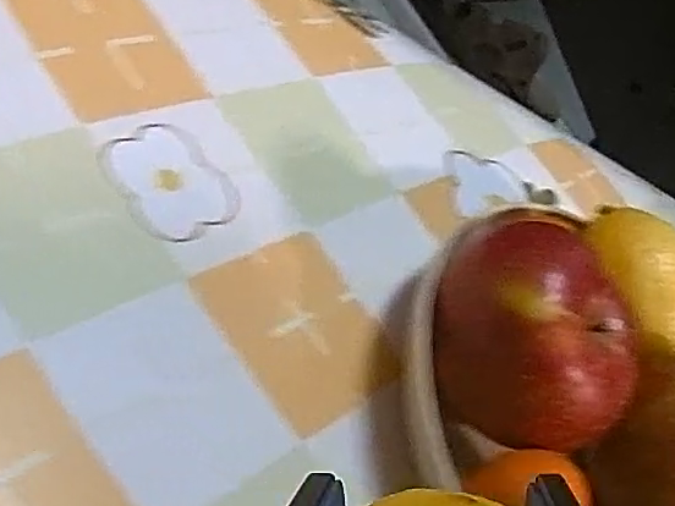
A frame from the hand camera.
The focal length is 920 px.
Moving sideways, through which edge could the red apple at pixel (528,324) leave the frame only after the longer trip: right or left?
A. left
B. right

A.

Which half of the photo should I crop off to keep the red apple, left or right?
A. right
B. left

B.

